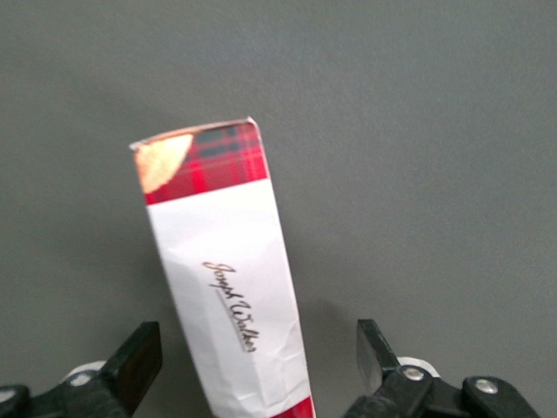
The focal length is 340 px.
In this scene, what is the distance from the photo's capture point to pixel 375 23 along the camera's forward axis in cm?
18.8

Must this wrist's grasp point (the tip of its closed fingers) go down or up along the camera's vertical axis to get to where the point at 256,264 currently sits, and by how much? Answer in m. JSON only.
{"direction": "up", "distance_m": 0.034}

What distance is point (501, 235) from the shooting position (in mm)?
198

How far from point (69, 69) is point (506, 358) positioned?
309 mm

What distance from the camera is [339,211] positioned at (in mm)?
197

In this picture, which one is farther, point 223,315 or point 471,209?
point 471,209

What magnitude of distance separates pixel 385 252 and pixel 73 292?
0.186m

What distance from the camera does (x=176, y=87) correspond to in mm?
191

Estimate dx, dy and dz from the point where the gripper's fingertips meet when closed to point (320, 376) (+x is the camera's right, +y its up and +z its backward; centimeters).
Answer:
(3.6, -4.7, -4.1)

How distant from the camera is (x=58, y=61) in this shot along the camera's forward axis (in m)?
0.189

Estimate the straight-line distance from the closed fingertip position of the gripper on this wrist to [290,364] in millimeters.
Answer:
43

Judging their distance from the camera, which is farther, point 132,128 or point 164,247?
point 132,128

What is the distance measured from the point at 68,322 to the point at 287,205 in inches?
5.85

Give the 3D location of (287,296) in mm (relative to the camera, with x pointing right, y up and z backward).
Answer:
(2, -30, -123)

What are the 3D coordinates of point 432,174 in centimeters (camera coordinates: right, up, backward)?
(8.8, 2.3, -19.5)

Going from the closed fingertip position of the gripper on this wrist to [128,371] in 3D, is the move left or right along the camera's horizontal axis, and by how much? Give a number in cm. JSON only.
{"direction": "left", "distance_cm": 4.2}

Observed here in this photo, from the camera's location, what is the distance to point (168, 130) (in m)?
0.192

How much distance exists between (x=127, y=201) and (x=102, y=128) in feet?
0.144

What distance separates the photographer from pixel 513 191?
196 millimetres

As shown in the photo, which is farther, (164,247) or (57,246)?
(57,246)

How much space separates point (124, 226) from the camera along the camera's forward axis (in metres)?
0.197

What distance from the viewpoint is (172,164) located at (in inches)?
4.63

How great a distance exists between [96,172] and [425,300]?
0.207 meters

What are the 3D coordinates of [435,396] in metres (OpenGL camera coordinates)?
(0.045, -0.053, -0.097)

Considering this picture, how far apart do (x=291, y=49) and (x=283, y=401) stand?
174 mm
